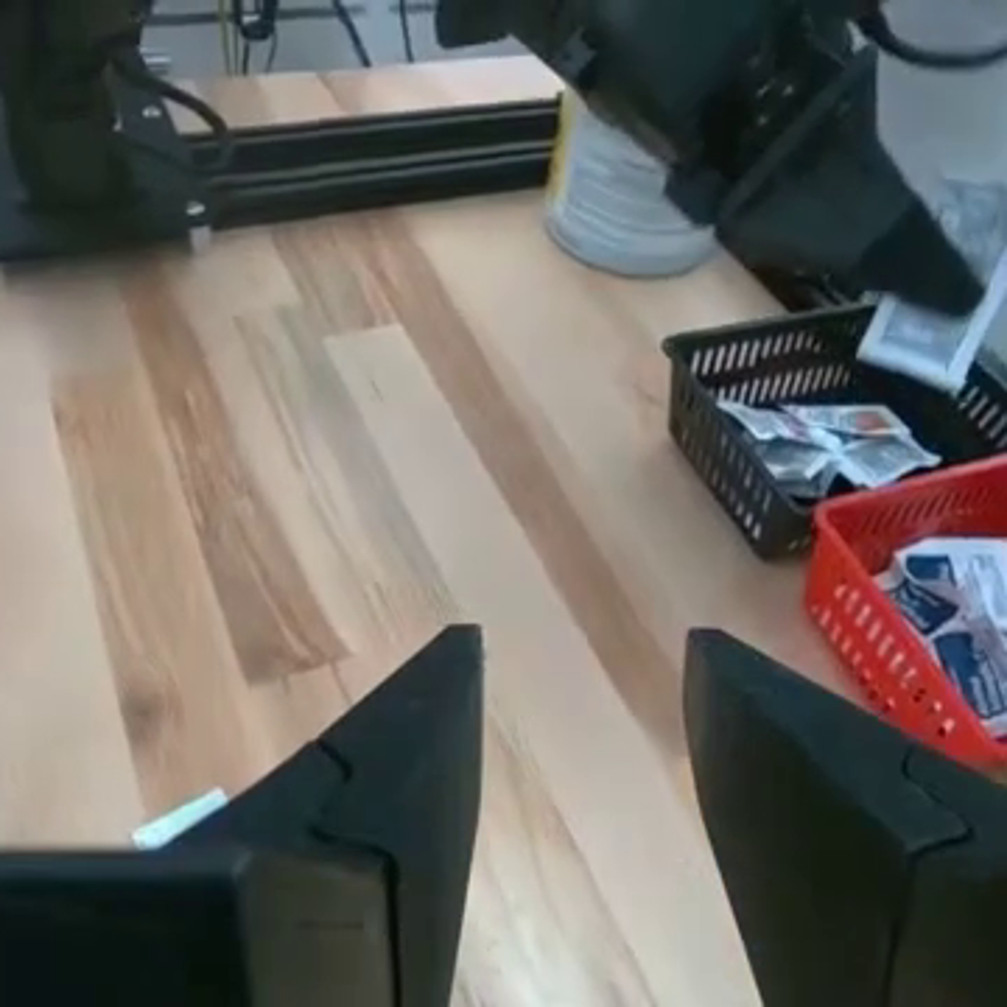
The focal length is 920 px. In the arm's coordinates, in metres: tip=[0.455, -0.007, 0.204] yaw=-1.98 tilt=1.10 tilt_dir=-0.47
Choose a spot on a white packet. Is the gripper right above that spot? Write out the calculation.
White packet: pixel (960, 560)
Where the gripper would land: below the image
Gap right in the image ≈ 0.213 m
Gap up in the image ≈ 0.188 m
Image right, in the arm's axes = (cos(yaw), sin(yaw)) = (cos(-1.98), sin(-1.98)) = (-0.398, -0.917)
Image up, in the arm's axes = (-sin(yaw), cos(yaw)) = (0.917, -0.398)
Move = gap right * image right + gap up * image up = 0.213 * (-0.398, -0.917) + 0.188 * (0.917, -0.398) = (0.088, -0.270) m
Goal = tip + move = (0.455, -0.007) + (0.088, -0.270) = (0.543, -0.277) m
Length of the move = sqrt(0.088^2 + (-0.270)^2) = 0.284 m
Lined up (within 0.02 m)? 0.284 >= 0.02, so no
